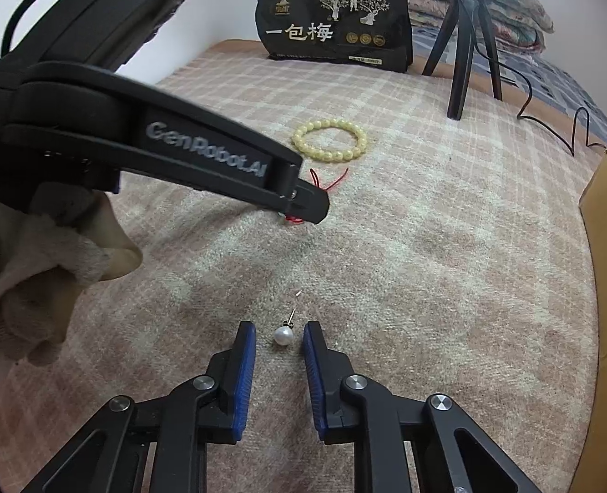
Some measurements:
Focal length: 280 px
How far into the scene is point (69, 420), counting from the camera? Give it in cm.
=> 9.6 cm
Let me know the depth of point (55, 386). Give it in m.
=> 0.108 m
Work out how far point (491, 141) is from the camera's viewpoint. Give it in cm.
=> 20.7 cm
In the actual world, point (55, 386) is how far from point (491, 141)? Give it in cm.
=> 39.6 cm
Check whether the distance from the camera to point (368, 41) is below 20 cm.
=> No
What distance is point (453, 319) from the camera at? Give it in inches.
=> 4.7 in
